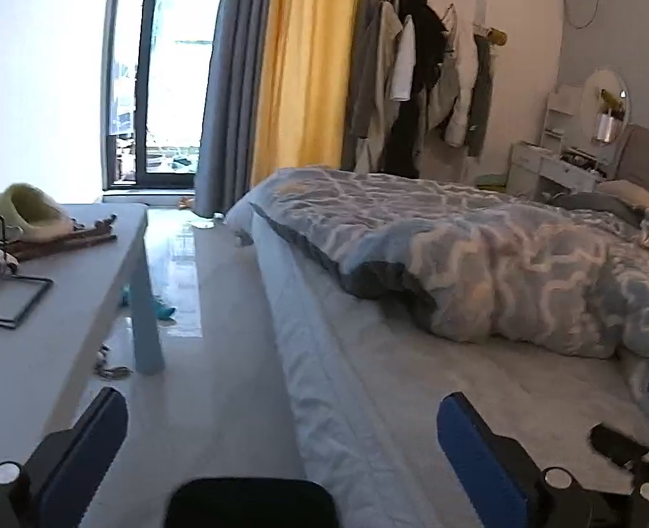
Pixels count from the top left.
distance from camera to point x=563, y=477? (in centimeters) 6.6 cm
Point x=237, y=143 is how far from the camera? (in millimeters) 1906 mm
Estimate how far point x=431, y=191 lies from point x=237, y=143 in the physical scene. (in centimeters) 110.9 cm
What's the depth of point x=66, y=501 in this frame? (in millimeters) 60 mm
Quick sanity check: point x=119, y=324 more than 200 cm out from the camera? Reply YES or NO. NO
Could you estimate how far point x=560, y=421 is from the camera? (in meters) 0.403 m
